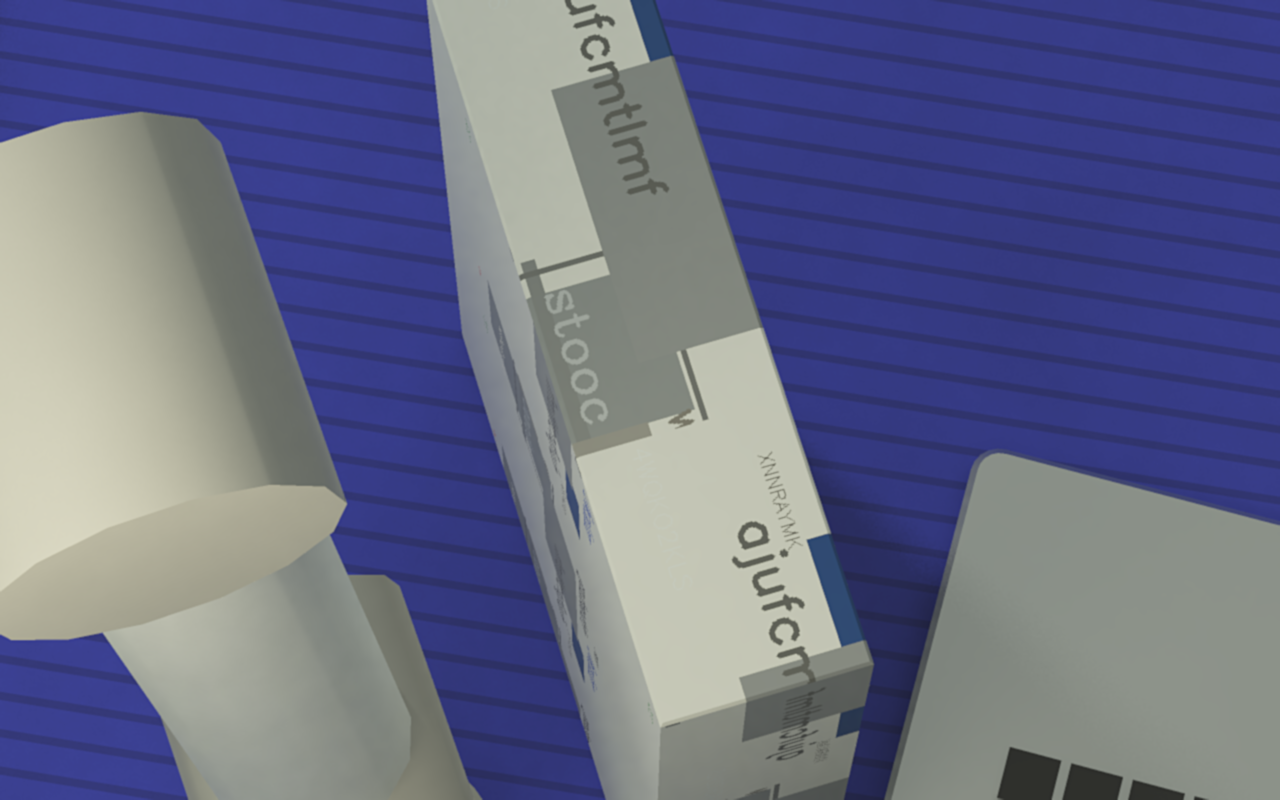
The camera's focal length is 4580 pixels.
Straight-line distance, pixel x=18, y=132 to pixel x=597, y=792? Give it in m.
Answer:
0.28
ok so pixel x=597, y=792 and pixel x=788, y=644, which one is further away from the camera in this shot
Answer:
pixel x=597, y=792
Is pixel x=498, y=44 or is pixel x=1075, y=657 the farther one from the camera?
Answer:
pixel x=1075, y=657
